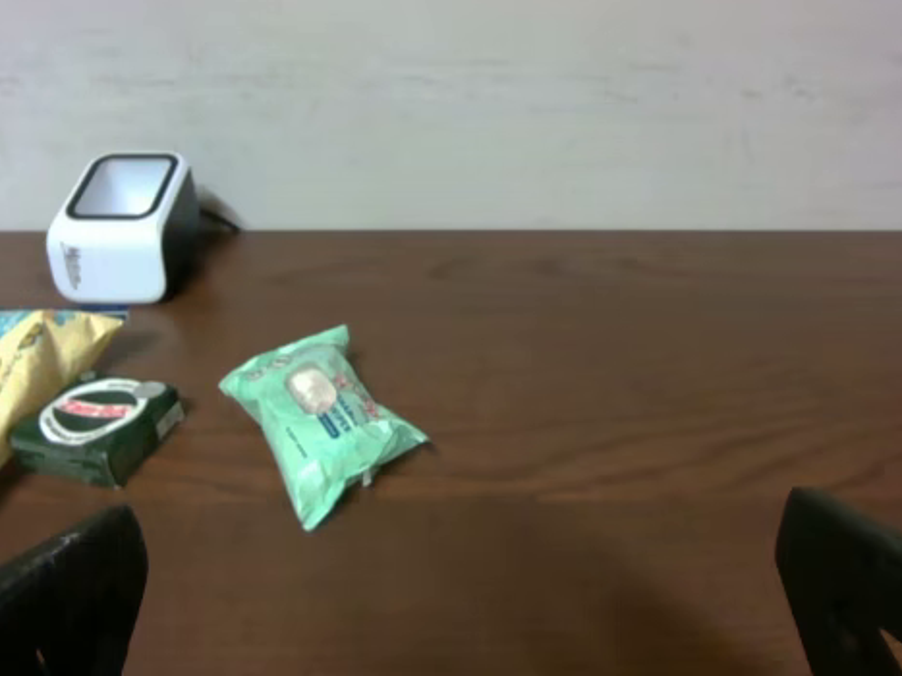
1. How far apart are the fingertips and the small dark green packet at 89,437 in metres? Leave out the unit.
0.29
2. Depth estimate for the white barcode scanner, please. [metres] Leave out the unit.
0.46
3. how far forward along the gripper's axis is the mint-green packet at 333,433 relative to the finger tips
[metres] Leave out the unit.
0.19
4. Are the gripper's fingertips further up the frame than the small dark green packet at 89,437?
no
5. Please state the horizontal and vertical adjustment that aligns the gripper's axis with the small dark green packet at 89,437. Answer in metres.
left 0.18, down 0.11
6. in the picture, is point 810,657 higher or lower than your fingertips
lower
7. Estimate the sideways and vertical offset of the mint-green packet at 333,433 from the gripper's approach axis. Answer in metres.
left 0.06, down 0.11
